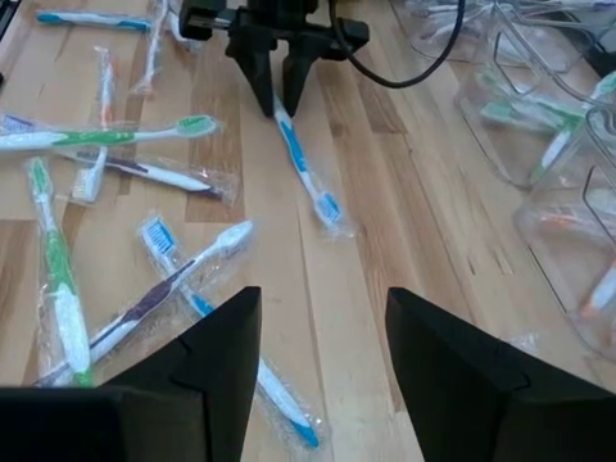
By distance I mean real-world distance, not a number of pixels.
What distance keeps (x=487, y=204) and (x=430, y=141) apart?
0.09 meters

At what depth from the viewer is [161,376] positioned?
6.0cm

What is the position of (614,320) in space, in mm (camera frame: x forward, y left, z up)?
(334, -235, -69)

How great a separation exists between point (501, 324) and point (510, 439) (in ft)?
0.95

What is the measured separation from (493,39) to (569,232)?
31.6cm

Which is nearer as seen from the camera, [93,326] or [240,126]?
[93,326]

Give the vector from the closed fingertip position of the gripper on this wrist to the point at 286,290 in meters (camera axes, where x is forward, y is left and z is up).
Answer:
(0.188, 0.020, -0.023)

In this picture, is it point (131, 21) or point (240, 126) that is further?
point (131, 21)

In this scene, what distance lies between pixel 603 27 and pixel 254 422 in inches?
25.81

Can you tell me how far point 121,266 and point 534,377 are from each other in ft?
0.89

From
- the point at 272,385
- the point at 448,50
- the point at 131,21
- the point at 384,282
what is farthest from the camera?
the point at 448,50

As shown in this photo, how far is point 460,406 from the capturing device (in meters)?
0.07

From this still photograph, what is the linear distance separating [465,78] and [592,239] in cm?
23.9

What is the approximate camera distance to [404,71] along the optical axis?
501mm

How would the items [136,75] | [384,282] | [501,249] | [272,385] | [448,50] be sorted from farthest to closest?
[448,50]
[136,75]
[501,249]
[384,282]
[272,385]

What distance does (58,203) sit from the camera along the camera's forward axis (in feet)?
0.98

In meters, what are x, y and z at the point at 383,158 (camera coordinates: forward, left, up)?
(0.403, -0.071, 0.069)

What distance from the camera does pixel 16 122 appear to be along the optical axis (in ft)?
1.09

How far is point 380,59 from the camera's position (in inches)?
19.91

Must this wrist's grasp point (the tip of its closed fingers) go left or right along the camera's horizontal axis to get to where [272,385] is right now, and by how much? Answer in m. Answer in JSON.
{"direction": "left", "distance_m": 0.026}

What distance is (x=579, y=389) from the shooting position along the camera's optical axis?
0.200ft

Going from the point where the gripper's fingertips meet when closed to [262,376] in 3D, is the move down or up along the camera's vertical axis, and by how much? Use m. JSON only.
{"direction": "down", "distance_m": 0.070}

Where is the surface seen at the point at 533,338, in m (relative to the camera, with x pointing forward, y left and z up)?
(0.319, -0.167, -0.080)

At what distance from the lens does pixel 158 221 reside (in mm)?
293

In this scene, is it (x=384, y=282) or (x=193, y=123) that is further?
(x=193, y=123)

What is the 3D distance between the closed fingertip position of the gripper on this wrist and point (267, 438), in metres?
0.17

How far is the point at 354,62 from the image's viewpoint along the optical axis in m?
0.45
